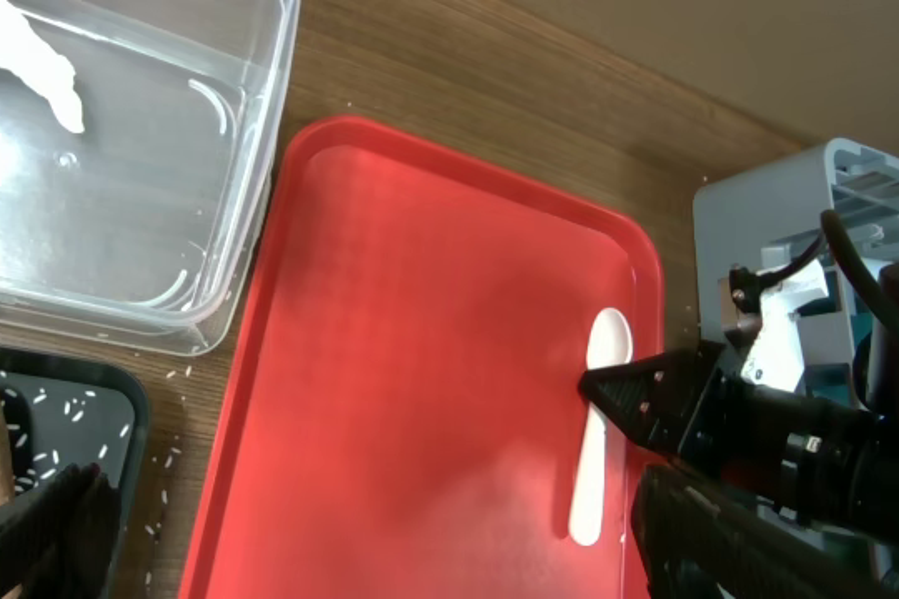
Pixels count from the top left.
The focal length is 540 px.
the white spoon at (610, 351) left-right relation to gripper - right
the red tray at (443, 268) separation from fingertips - 28.0 centimetres
the white spoon at (610, 351) distance to camera - 39.3 centimetres
